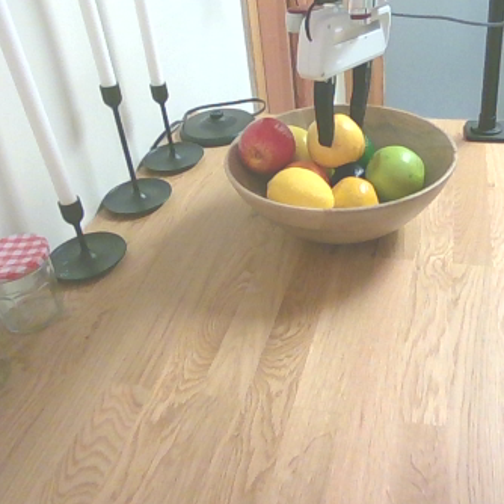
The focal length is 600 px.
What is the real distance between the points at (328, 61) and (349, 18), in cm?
6.6
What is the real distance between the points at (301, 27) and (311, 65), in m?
0.045
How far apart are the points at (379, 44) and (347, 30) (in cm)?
9.9
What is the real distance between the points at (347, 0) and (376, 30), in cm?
10.6
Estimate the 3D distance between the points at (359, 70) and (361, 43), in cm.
5.6
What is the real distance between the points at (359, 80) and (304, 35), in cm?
16.0
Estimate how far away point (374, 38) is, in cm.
81.4
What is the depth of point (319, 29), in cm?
68.8
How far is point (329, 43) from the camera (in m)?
0.706
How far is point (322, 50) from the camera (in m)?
0.694
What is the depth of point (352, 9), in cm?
73.6
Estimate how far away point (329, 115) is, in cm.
76.8
